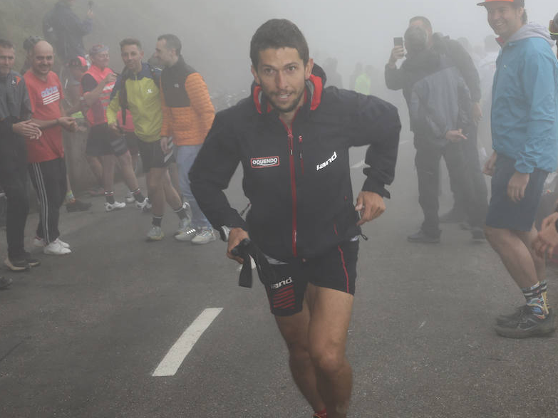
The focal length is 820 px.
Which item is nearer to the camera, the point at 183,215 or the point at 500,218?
the point at 500,218

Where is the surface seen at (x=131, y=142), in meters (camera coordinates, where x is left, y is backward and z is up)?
(1.97, -11.09, 0.89)

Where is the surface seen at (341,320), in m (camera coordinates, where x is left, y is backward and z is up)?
(-0.28, -3.65, -0.49)

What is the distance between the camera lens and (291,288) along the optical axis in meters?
3.74

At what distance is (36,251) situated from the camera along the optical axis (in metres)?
9.36

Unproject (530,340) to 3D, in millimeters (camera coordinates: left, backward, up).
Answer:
(-1728, -5586, -901)

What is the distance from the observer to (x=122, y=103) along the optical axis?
378 inches

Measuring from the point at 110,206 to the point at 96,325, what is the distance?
5356 mm

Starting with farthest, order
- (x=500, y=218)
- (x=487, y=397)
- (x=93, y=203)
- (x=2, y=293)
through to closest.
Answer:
(x=93, y=203) → (x=2, y=293) → (x=500, y=218) → (x=487, y=397)

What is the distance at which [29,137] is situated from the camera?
8.27 meters

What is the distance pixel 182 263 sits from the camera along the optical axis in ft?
27.9

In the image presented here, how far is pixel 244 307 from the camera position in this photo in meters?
6.77

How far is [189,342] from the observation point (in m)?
5.95

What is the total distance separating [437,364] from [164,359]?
1839 millimetres

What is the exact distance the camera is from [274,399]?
4.82 meters

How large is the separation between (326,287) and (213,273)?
4401mm

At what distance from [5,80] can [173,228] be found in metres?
3.00

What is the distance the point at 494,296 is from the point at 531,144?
162cm

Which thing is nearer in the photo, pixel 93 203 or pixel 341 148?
pixel 341 148

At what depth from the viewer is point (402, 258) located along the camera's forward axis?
27.2 feet

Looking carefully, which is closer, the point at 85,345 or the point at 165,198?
the point at 85,345

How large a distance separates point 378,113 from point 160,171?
236 inches

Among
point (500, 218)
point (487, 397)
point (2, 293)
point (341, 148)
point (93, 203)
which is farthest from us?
point (93, 203)
